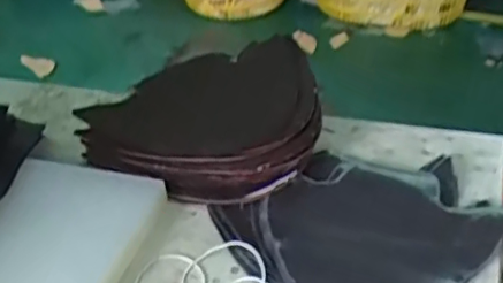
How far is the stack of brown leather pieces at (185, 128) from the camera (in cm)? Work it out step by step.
Opposite edges: (86, 159), (318, 97)
Real size ≈ 21.2 cm
Size in pixels = sqrt((318 - 86)^2 + (159 - 97)^2) = 240 px
Focal length ≈ 690 px
Depth = focal length * real size / size in pixels = 690 * 21.2 / 240 = 61.0 cm
